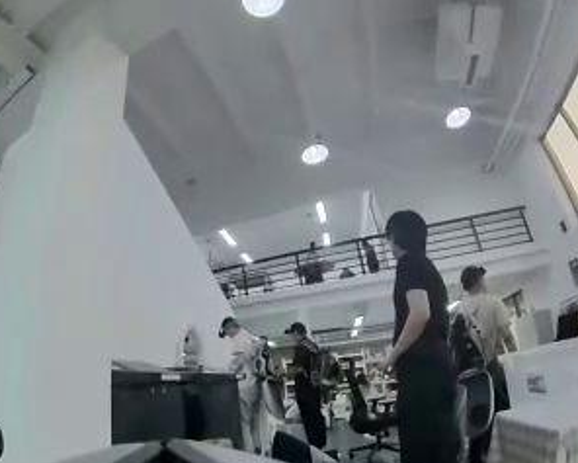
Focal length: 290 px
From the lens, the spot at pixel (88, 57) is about 34 in away.
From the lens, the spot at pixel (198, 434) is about 49 in away.
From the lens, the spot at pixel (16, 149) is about 48 in away.
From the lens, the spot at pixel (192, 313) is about 114 in away.
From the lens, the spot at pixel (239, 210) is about 275 in away.
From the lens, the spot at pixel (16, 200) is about 23 in away.
